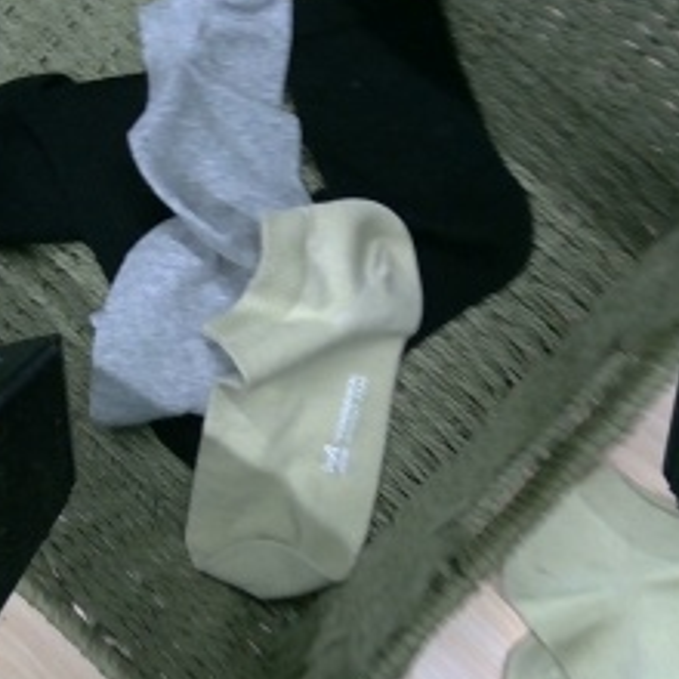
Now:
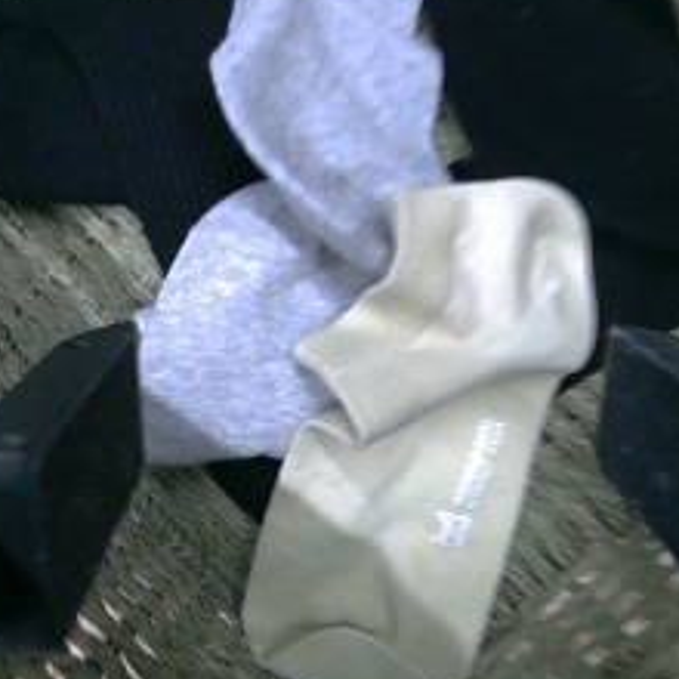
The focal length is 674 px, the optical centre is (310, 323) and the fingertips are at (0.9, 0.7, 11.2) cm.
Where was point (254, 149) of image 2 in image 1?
[161, 192]
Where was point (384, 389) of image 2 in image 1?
[265, 351]
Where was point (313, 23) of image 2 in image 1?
[203, 102]
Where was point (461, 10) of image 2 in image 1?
[312, 85]
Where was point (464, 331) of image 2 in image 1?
[319, 306]
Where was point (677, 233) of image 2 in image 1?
[473, 228]
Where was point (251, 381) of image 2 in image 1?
[175, 355]
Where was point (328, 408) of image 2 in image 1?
[231, 371]
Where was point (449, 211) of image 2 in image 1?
[299, 223]
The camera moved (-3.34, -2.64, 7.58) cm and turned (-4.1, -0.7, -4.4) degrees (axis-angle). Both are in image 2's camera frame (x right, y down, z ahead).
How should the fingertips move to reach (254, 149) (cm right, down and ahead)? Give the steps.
In image 1: (161, 192)
Lens distortion: small
With the camera's turn undone = (161, 192) rotated by (4.1, 0.7, 4.4) degrees = (180, 131)
Disparity in x = 180 - 254 = -74 px
Pixels from centre = 180 - 310 = -130 px
Depth = (focal length × move right - pixels from centre × move ahead) / disparity = (674 × (-3.34) - (-130) × 7.58) / (-74) = (-2251.16 - (-985.4)) / (-74) = -1265.76 / (-74) = 17.1 cm
Right of the camera = (x - centre x) × depth / focal length = (254 - 310) × 17.1 / 674 = -1.4 cm
Down from the camera = (y - centre y) × depth / focal length = (149 - 323) × 17.1 / 674 = -4.4 cm
Offset = (right, down, depth) - fingertips = (-1.4, -4.4, 17.1) - (0.9, 0.7, 11.2) = (-2.3, -5.1, 5.9) cm
Is that point where the fingertips would close? no
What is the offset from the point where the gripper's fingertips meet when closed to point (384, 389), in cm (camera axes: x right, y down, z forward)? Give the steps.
In image 1: (265, 351)
Lens distortion: small
With the camera's turn undone = (265, 351) rotated by (4.1, 0.7, 4.4) degrees = (273, 300)
Disparity in x = 273 - 384 = -111 px
Pixels from centre = 273 - 310 = -37 px
Depth = (focal length × move right - pixels from centre × move ahead) / disparity = (674 × (-3.34) - (-37) × 7.58) / (-111) = (-2251.16 - (-280.46)) / (-111) = -1970.7 / (-111) = 17.8 cm
Right of the camera = (x - centre x) × depth / focal length = (384 - 310) × 17.8 / 674 = 2.0 cm
Down from the camera = (y - centre y) × depth / focal length = (389 - 323) × 17.8 / 674 = 1.7 cm
Offset = (right, down, depth) - fingertips = (2.0, 1.7, 17.8) - (0.9, 0.7, 11.2) = (1.1, 1.0, 6.6) cm
Is that point where the fingertips would close? no
